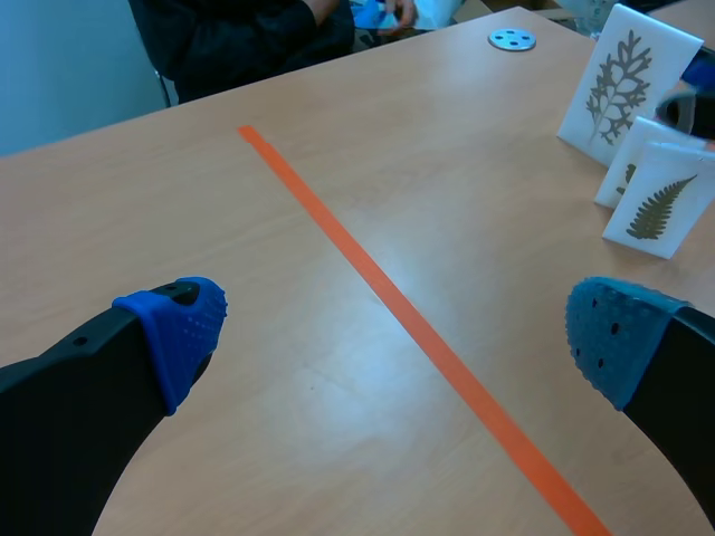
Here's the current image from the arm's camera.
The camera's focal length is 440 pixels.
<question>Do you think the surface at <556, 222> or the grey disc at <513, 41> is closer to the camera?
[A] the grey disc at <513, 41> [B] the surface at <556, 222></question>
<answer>B</answer>
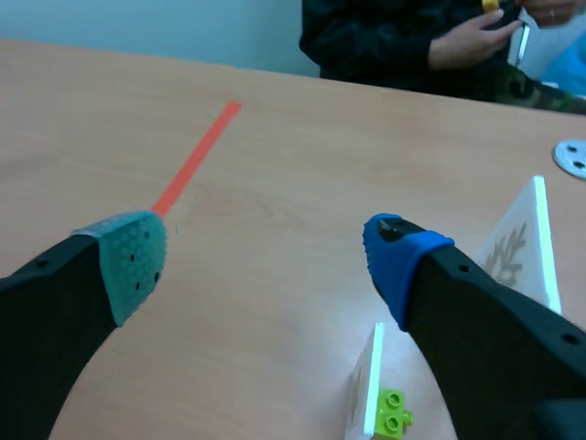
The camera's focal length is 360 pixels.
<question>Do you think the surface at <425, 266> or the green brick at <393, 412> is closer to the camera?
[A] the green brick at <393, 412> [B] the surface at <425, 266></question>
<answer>B</answer>
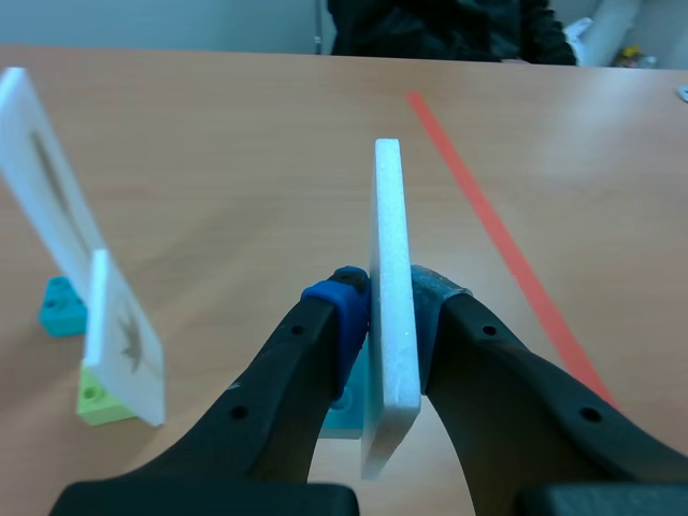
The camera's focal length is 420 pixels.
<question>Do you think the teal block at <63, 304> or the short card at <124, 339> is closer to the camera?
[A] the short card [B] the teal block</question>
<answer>A</answer>
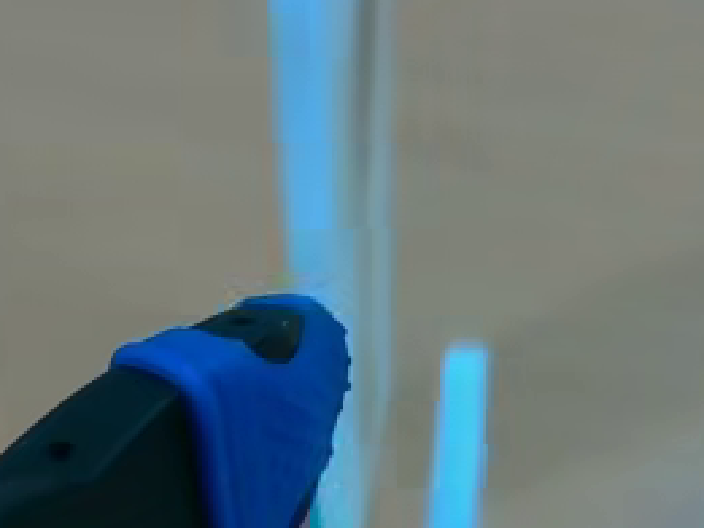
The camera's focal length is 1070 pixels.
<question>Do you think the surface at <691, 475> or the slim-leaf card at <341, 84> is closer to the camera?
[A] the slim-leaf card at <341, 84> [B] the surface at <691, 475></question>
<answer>A</answer>
